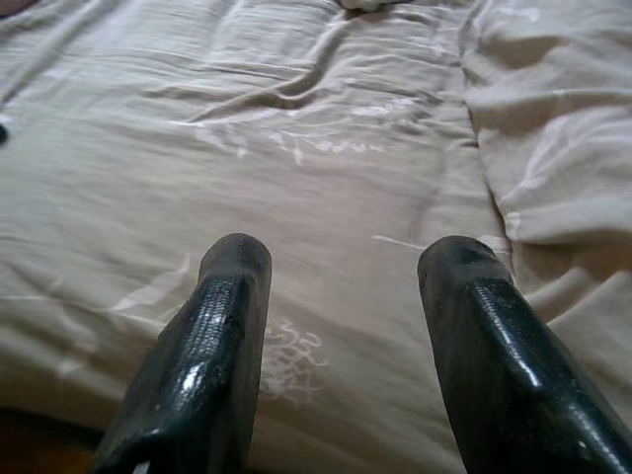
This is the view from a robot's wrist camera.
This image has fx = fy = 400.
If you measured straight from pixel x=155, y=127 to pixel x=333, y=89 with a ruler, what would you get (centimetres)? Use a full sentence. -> Measured in 3D, the distance from pixel x=155, y=127 to pixel x=333, y=89 is 19.2 centimetres.
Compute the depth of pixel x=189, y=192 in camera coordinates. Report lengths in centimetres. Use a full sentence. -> Pixel x=189, y=192 has a depth from the camera of 36.3 centimetres.
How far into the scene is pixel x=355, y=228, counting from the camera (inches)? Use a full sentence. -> Measured from the camera, pixel x=355, y=228 is 13.1 inches away.
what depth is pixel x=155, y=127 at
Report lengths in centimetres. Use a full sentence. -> Pixel x=155, y=127 lies at roughly 40.8 centimetres from the camera.
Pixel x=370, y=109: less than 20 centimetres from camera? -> no
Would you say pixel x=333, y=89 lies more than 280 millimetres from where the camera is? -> yes
